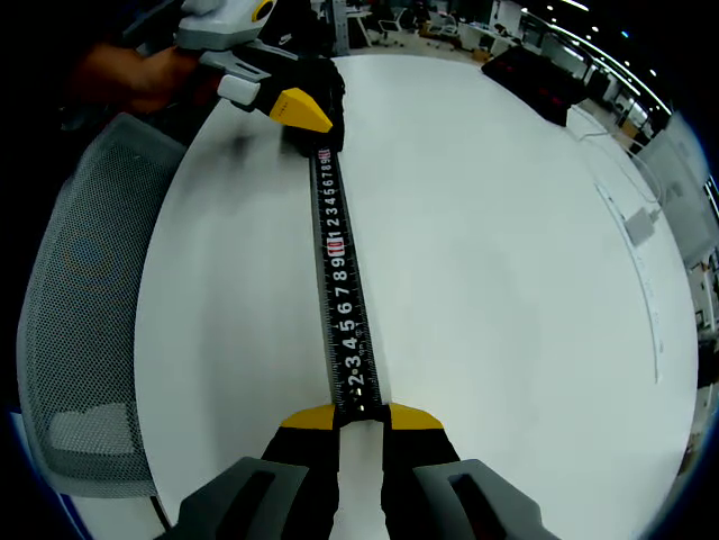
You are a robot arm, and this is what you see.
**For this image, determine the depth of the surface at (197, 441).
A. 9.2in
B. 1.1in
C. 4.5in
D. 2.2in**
C. 4.5in

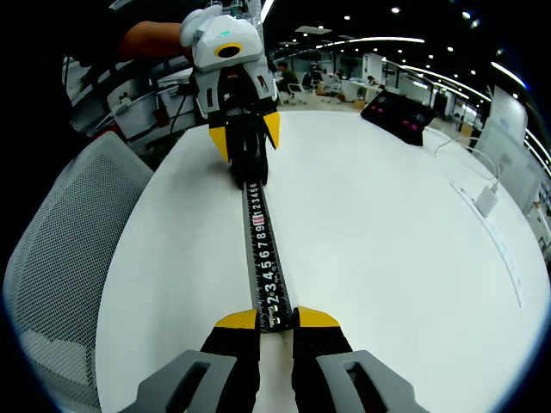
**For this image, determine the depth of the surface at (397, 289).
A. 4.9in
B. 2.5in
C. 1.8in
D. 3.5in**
A. 4.9in

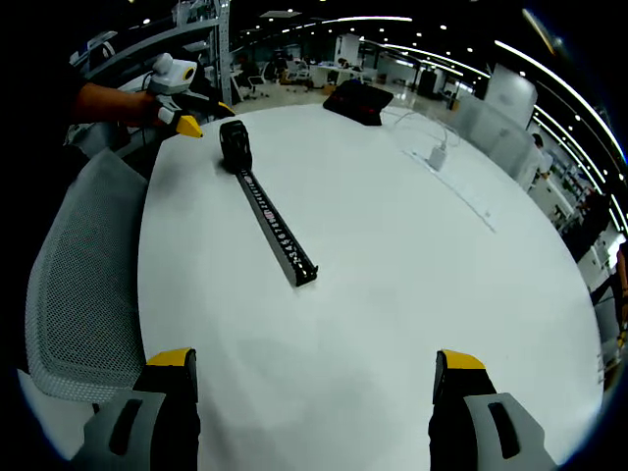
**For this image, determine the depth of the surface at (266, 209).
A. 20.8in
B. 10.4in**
B. 10.4in

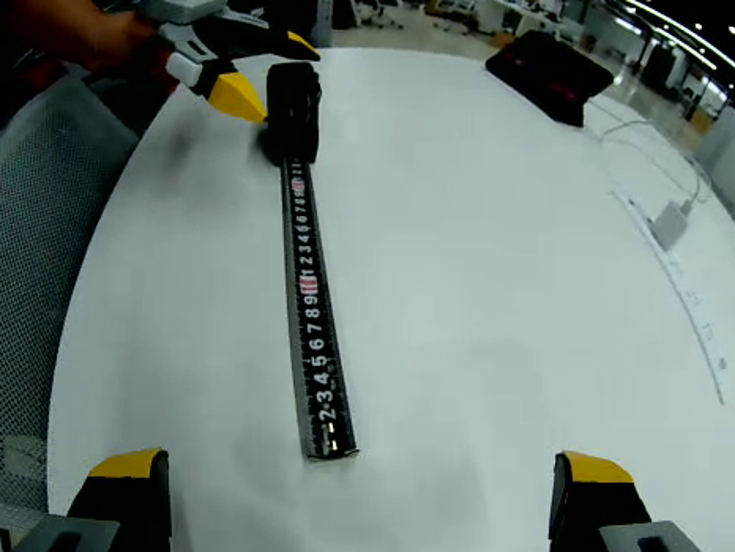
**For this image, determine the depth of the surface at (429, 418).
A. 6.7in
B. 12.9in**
A. 6.7in

